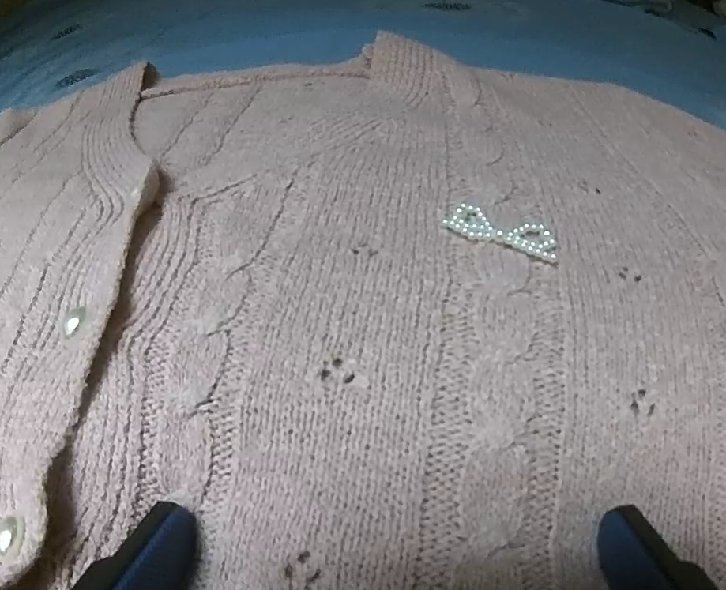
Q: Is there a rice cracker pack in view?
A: No.
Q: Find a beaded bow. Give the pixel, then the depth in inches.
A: (x=502, y=233), 5.8 in
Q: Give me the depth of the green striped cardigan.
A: This image doesn't seem to have a green striped cardigan in it.
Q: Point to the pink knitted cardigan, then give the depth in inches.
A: (x=384, y=336), 4.9 in
